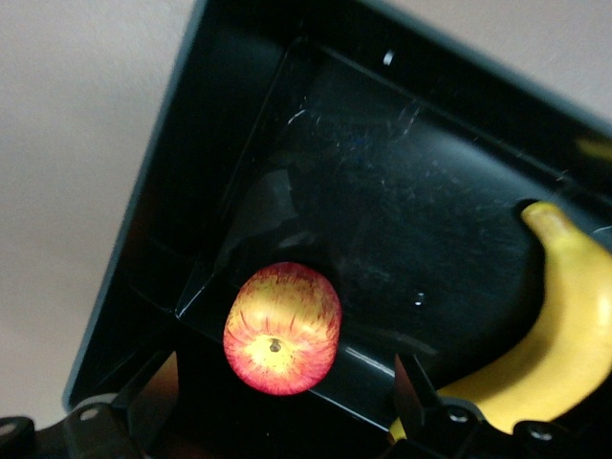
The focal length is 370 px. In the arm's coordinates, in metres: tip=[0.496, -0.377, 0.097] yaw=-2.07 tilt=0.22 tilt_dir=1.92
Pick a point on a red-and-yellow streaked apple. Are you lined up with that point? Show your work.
Red-and-yellow streaked apple: pixel (282, 329)
Going straight down, the gripper lands at: (299, 333)
Offset right in the image ≈ -0.009 m
Offset up in the image ≈ 0.002 m
Image right, in the arm's axes = (cos(yaw), sin(yaw)) = (cos(-2.07), sin(-2.07)) = (-0.479, -0.878)
Image up, in the arm's axes = (-sin(yaw), cos(yaw)) = (0.878, -0.479)
Move = offset right × image right + offset up × image up = -0.009 × (-0.479, -0.878) + 0.002 × (0.878, -0.479) = (0.006, 0.007) m
Goal = tip + move = (0.496, -0.377) + (0.006, 0.007) = (0.502, -0.370) m
Distance to move = √(0.006² + 0.007²) = 0.009 m
Lined up (within 0.02 m)? 0.009 < 0.02, so yes
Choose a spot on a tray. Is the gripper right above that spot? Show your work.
Tray: pixel (410, 190)
Going straight down, the gripper lands at: (299, 333)
Offset right in the image ≈ 0.062 m
Offset up in the image ≈ 0.067 m
Image right, in the arm's axes = (cos(yaw), sin(yaw)) = (cos(-2.07), sin(-2.07)) = (-0.479, -0.878)
Image up, in the arm's axes = (-sin(yaw), cos(yaw)) = (0.878, -0.479)
Move = offset right × image right + offset up × image up = 0.062 × (-0.479, -0.878) + 0.067 × (0.878, -0.479) = (0.029, -0.087) m
Goal = tip + move = (0.496, -0.377) + (0.029, -0.087) = (0.525, -0.464) m
Distance to move = √(0.029² + (-0.087)²) = 0.092 m
Lined up (within 0.02 m)? 0.092 ≥ 0.02, so no
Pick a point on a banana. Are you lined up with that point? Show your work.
Banana: pixel (565, 335)
Going straight down, the gripper lands at: (299, 333)
Offset right in the image ≈ 0.147 m
Offset up in the image ≈ -0.010 m
Image right, in the arm's axes = (cos(yaw), sin(yaw)) = (cos(-2.07), sin(-2.07)) = (-0.479, -0.878)
Image up, in the arm's axes = (-sin(yaw), cos(yaw)) = (0.878, -0.479)
Move = offset right × image right + offset up × image up = 0.147 × (-0.479, -0.878) + (-0.010) × (0.878, -0.479) = (-0.079, -0.124) m
Goal = tip + move = (0.496, -0.377) + (-0.079, -0.124) = (0.417, -0.501) m
Distance to move = √((-0.079)² + (-0.124)²) = 0.147 m
Lined up (within 0.02 m)? 0.147 ≥ 0.02, so no
